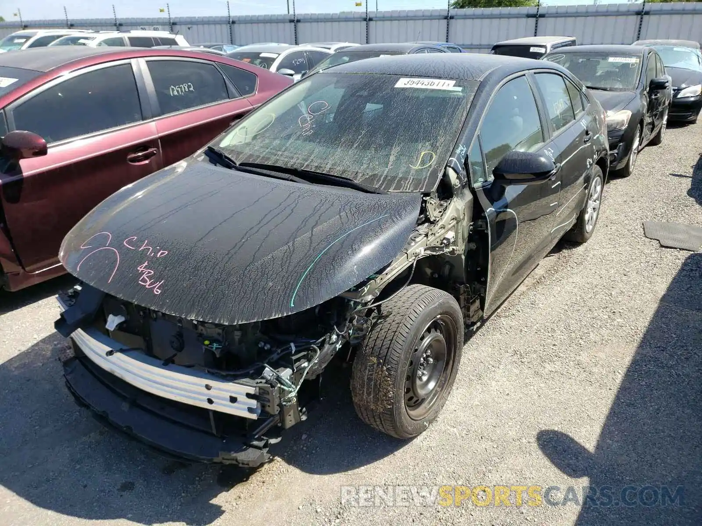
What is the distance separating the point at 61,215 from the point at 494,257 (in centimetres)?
310

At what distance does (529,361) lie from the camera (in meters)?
3.56

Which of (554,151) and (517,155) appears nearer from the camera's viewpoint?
(517,155)

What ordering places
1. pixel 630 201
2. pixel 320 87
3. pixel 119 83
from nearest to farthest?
pixel 320 87 < pixel 119 83 < pixel 630 201

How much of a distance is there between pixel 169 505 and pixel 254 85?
14.6 ft

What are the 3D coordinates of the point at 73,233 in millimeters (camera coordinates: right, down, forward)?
(-1479, -158, 2885)

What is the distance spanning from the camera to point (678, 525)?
2.37 metres

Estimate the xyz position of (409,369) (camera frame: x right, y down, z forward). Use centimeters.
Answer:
(29, 53, 267)

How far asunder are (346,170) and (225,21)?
26.1 m

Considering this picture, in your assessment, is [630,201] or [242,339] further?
[630,201]

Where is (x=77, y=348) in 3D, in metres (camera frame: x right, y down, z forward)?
(-1.37, 0.43, 2.71)

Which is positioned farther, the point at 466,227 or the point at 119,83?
the point at 119,83

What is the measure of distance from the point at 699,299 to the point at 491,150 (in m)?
2.42

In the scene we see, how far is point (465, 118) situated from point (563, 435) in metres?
1.82

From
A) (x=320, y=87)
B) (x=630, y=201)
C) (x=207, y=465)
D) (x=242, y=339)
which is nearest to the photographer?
(x=242, y=339)

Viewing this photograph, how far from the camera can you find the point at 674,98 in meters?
10.6

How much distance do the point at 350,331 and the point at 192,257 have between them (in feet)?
2.53

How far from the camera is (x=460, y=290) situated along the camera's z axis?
3086mm

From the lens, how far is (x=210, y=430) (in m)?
2.29

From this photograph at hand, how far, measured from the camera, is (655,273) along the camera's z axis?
473 cm

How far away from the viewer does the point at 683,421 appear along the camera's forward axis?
9.81ft

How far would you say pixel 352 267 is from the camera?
2.29 meters

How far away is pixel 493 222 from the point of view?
3039 mm
